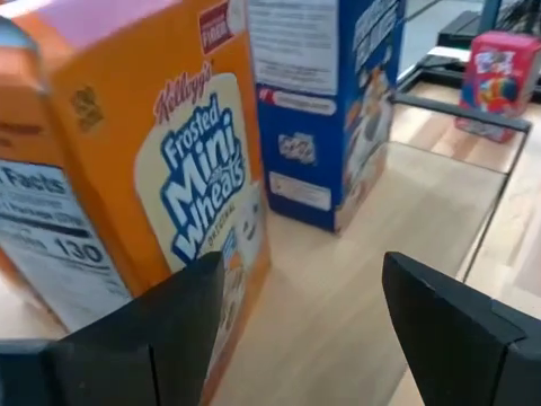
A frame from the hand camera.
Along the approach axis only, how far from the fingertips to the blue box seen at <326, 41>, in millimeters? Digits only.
38
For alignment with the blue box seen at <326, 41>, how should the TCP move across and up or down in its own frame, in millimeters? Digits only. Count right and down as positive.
7, -66
